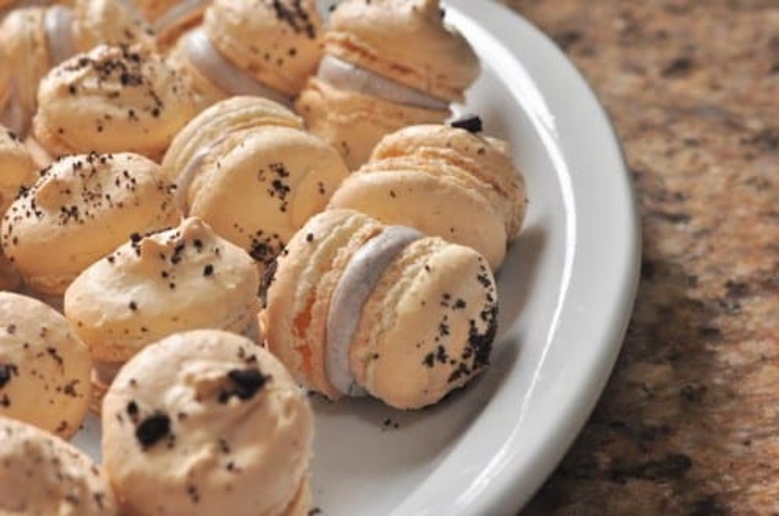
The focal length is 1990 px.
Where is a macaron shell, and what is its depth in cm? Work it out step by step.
Pixel: (162, 291)
Endpoints: (68, 316), (255, 268)
Size in pixels = √((255 - 68)² + (316 - 268)²) = 193 px
Physical size ≈ 3.4 cm
Depth = focal length × physical size / size in pixels = 1990 × 3.4 / 193 = 35.1 cm
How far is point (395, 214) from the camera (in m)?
0.375
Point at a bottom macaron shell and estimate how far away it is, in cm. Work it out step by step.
Pixel: (427, 324)
Endpoints: (384, 401), (469, 249)
Size in pixels = √((469 - 384)² + (401 - 249)²) = 174 px
Physical size ≈ 3.1 cm
Depth = focal length × physical size / size in pixels = 1990 × 3.1 / 174 = 35.5 cm
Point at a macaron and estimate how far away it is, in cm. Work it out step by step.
Pixel: (380, 310)
Endpoints: (266, 291), (493, 332)
Size in pixels = √((493 - 266)² + (332 - 291)²) = 231 px
Physical size ≈ 4.1 cm
Depth = focal length × physical size / size in pixels = 1990 × 4.1 / 231 = 35.3 cm
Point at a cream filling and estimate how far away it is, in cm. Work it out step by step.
Pixel: (356, 299)
Endpoints: (328, 378), (387, 227)
Size in pixels = √((387 - 328)² + (378 - 227)²) = 162 px
Physical size ≈ 2.9 cm
Depth = focal length × physical size / size in pixels = 1990 × 2.9 / 162 = 35.6 cm
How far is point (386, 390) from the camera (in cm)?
35.6
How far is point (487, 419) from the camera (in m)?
0.348
